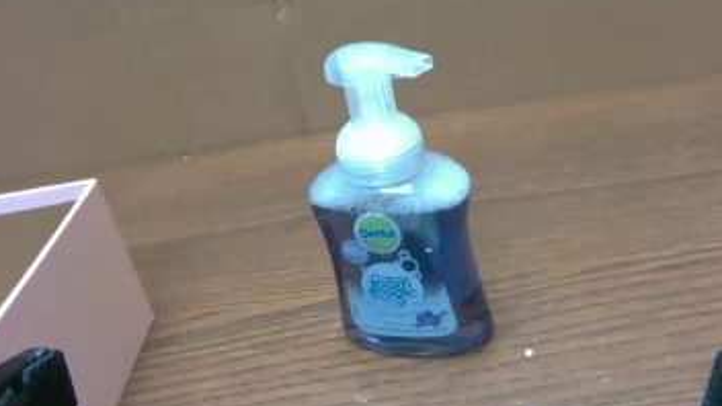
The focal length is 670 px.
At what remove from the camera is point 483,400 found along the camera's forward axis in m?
0.330

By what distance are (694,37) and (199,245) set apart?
459 millimetres

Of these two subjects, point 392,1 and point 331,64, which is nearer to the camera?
point 331,64

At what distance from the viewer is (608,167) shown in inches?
19.28

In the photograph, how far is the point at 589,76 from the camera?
59.8 cm

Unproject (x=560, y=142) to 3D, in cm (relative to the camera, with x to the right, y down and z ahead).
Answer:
(16.4, -5.0, 53.9)

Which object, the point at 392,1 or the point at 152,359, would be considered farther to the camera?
the point at 392,1

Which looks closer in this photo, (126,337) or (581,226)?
(126,337)

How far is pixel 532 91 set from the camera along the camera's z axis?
608 mm

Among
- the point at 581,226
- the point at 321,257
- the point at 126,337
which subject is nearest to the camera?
the point at 126,337

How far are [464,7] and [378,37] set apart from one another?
0.081m

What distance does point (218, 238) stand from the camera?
511 mm

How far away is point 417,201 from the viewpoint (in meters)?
0.313

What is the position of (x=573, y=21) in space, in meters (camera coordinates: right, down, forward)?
(0.188, -0.160, 0.572)

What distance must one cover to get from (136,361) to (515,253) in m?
0.240

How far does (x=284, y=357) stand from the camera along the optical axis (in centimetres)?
38.4

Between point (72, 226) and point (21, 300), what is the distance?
61 mm

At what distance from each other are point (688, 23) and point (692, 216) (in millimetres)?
237

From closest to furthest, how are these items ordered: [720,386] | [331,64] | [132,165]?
[720,386]
[331,64]
[132,165]

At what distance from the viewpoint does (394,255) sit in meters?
0.328

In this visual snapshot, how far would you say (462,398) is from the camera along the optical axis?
0.334 m

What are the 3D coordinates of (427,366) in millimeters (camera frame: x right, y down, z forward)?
(35, 85, 357)

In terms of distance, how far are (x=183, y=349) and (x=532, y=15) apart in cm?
39.4
